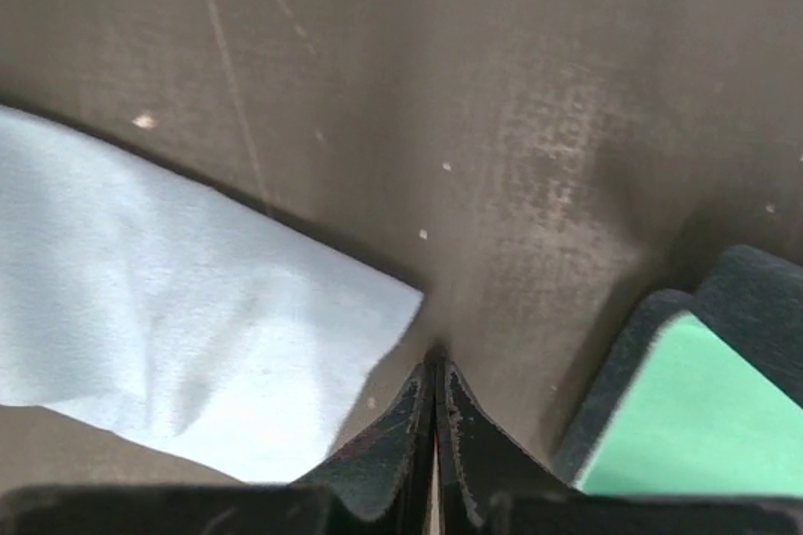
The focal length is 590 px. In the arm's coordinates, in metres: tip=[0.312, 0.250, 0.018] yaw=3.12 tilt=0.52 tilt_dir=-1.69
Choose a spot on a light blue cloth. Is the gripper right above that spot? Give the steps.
Light blue cloth: at (149, 310)
Where the gripper would land: (435, 369)
Offset right in the image: about -0.069 m
Offset up in the image: about 0.018 m
Image right, in the arm's axes = (cos(yaw), sin(yaw)) = (cos(3.12), sin(3.12)) = (-1.000, 0.022)
Image up, in the arm's axes = (-sin(yaw), cos(yaw)) = (-0.022, -1.000)
Move = offset right * image right + offset up * image up = -0.069 * (-1.000, 0.022) + 0.018 * (-0.022, -1.000) = (0.069, -0.020) m
Goal = tip + move = (0.312, 0.250) + (0.069, -0.020) = (0.381, 0.230) m
Length of the move = sqrt(0.069^2 + (-0.020)^2) = 0.072 m
Lined up (within 0.02 m)? 0.072 >= 0.02, so no
